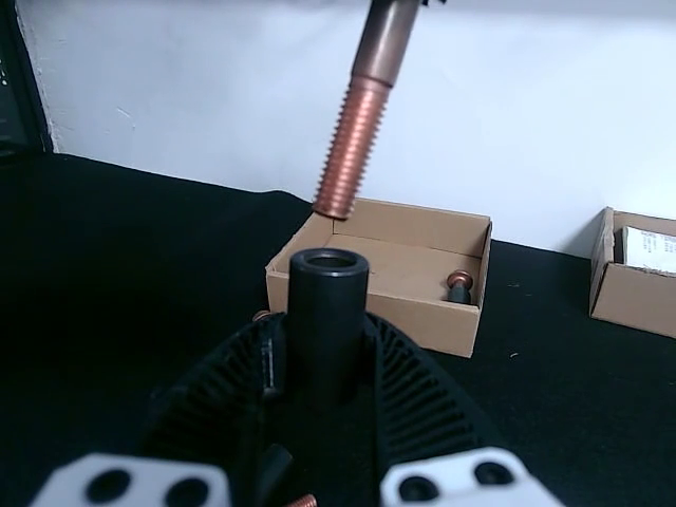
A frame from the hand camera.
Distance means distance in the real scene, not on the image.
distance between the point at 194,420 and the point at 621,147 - 0.42 m
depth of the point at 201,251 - 0.45 m
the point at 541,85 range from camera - 0.41 m
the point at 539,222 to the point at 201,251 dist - 0.32 m
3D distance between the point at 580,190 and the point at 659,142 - 0.07 m
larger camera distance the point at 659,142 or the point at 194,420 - The point at 659,142
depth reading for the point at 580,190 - 0.43 m
